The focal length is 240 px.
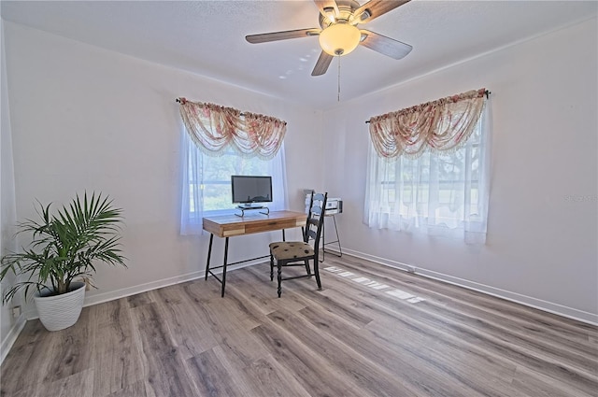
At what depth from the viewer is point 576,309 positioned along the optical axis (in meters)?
2.04

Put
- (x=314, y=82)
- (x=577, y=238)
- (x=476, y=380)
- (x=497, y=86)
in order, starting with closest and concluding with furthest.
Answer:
(x=476, y=380)
(x=577, y=238)
(x=497, y=86)
(x=314, y=82)

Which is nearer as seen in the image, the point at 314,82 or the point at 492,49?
the point at 492,49

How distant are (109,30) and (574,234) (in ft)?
13.9

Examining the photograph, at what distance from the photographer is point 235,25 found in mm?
1977

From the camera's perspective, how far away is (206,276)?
9.52 feet

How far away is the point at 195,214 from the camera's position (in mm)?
2822

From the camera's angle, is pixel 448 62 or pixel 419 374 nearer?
pixel 419 374

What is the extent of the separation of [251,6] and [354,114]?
231 centimetres

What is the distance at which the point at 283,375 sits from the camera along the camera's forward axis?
146 cm

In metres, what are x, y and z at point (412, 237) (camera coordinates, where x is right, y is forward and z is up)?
(1.44, 3.07, -0.50)

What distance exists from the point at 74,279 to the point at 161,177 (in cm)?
120

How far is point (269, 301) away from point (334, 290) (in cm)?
71

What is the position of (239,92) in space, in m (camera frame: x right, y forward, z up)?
(-0.78, 3.21, 1.39)

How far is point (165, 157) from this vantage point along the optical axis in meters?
2.67

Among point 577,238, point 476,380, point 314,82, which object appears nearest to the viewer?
point 476,380

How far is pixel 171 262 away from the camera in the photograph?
2748 millimetres

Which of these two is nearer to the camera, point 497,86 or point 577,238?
point 577,238

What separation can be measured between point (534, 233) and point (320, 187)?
8.96ft

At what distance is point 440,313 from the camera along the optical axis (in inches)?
84.4

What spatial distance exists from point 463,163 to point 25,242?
4125mm

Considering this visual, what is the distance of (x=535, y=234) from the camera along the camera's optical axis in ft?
7.25

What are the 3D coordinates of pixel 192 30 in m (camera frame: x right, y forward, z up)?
(-0.89, 2.04, 1.41)
